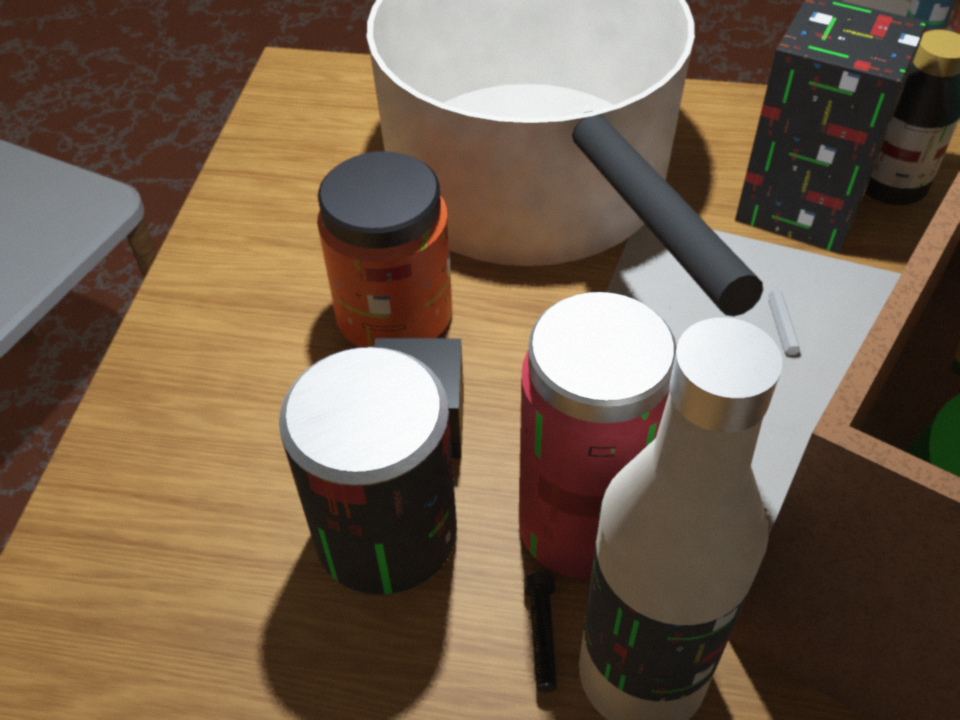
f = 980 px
Estimate how far from the lens the pot at pixel (543, 163) is. Give it in centimeters.
~56.6 centimetres

Estimate how far from the lens the box at pixel (826, 119) is. Give it in centimeters.
~57.1 centimetres

Estimate how far from the lens the bottle at pixel (920, 123) is. Give it in centimeters.
~61.3 centimetres

Estimate how far from the lens the can at pixel (373, 467) is. Give it in centimeters.
~40.7 centimetres

Estimate how far from the lens point (319, 498) is. Give it in centimeters.
~42.5 centimetres

Estimate how far from the lens point (853, 380) is. Give it in centimeters.
~35.5 centimetres

the depth at point (181, 287) (centimeters)?
~62.8 centimetres

How much farther from the viewer is point (855, 220) than point (893, 76) (centimeters)?
~11.9 centimetres

